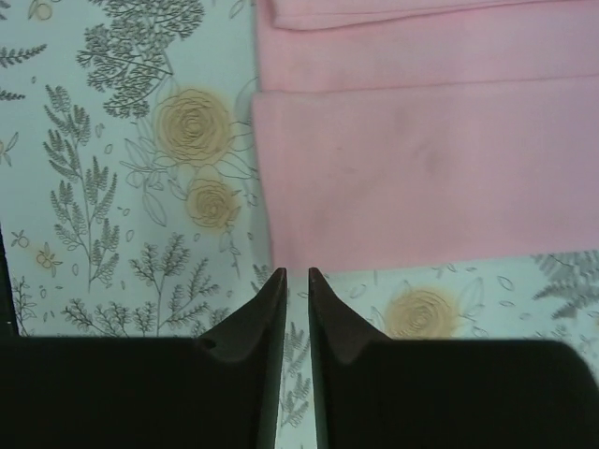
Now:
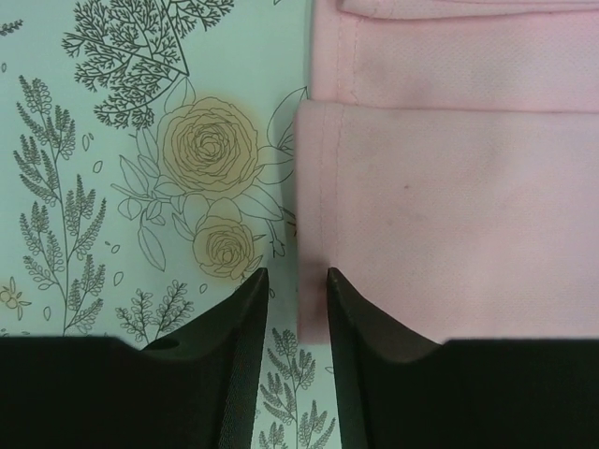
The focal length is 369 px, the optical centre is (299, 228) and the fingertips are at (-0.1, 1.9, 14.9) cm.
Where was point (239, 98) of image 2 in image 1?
[211, 89]
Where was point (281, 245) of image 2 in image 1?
[253, 197]
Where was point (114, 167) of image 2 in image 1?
[121, 148]
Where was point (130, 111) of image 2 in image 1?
[131, 105]
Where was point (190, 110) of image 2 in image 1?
[176, 100]
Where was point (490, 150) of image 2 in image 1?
[396, 116]
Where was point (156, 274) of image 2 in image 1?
[159, 229]
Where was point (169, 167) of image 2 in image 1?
[163, 145]
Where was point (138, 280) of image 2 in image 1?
[145, 235]
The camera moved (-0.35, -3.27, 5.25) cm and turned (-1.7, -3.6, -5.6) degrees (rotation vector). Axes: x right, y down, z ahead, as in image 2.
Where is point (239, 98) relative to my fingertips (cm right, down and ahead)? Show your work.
Match in image 1: (211, 89)
Lens distortion: small
Corrected for the turn = (211, 89) rotated by (1.7, 3.6, 5.6) degrees = (249, 71)
Disparity in y = 71 - 98 = -27 px
Pixels from centre = 71 - 228 = -157 px
Depth = (focal length * move down - pixels from centre * move ahead) / disparity = (369 * (-3.27) - (-157) * 5.25) / (-27) = (-1206.63 - (-824.25)) / (-27) = -382.38 / (-27) = 14.2 cm
Right of the camera = (x - centre x) * depth / focal length = (239 - 299) * 14.2 / 369 = -2.3 cm
Down from the camera = (y - centre y) * depth / focal length = (98 - 228) * 14.2 / 369 = -5.0 cm
From the fingertips = (right, down, depth) - fingertips = (-2.3, -5.0, 14.2) - (-0.1, 1.9, 14.9) = (-2.2, -6.9, -0.7) cm
Would the fingertips close on that exact spot? no
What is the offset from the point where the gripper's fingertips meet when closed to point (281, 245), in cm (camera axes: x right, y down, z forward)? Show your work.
Match in image 1: (253, 197)
Lens distortion: small
Corrected for the turn = (253, 197) rotated by (1.7, 3.6, 5.6) degrees = (280, 183)
Disparity in y = 183 - 245 = -62 px
Pixels from centre = 183 - 228 = -45 px
Depth = (focal length * move down - pixels from centre * move ahead) / disparity = (369 * (-3.27) - (-45) * 5.25) / (-62) = (-1206.63 - (-236.25)) / (-62) = -970.38 / (-62) = 15.7 cm
Right of the camera = (x - centre x) * depth / focal length = (281 - 299) * 15.7 / 369 = -0.8 cm
Down from the camera = (y - centre y) * depth / focal length = (245 - 228) * 15.7 / 369 = 0.7 cm
From the fingertips = (right, down, depth) - fingertips = (-0.8, 0.7, 15.7) - (-0.1, 1.9, 14.9) = (-0.7, -1.2, 0.8) cm
Would the fingertips close on that exact spot? maybe
